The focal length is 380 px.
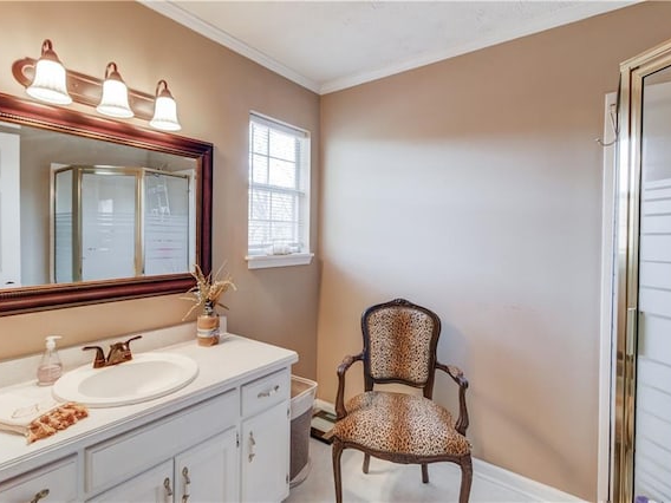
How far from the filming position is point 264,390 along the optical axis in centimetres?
170

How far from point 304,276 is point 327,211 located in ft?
1.73

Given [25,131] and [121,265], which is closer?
[25,131]

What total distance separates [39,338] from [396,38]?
91.9 inches

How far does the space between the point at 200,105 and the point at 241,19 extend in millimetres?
504

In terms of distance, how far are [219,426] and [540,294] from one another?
1.75 meters

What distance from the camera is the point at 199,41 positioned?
2.05 m

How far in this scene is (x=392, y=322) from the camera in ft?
7.81

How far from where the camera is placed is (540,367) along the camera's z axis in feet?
6.89

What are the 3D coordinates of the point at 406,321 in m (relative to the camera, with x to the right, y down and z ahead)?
(0.44, 0.43, 2.37)

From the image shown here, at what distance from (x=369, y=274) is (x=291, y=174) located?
37.1 inches

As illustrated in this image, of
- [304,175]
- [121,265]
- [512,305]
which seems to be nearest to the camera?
[121,265]

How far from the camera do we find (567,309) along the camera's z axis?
2023 mm

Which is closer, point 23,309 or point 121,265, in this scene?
point 23,309

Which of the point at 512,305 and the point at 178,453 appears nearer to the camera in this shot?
the point at 178,453

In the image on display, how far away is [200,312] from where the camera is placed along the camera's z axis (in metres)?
2.11

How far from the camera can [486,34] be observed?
217 cm

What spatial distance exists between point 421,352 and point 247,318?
109 centimetres

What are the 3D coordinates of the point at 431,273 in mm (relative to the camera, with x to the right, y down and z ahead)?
(611, 139, 2451)

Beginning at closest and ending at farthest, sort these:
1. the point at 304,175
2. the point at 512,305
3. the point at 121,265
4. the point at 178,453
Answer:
the point at 178,453, the point at 121,265, the point at 512,305, the point at 304,175

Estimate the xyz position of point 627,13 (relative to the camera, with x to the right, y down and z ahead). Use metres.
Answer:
(1.38, -1.12, 1.84)

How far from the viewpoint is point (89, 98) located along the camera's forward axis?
63.5 inches

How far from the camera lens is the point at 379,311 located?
2413 millimetres
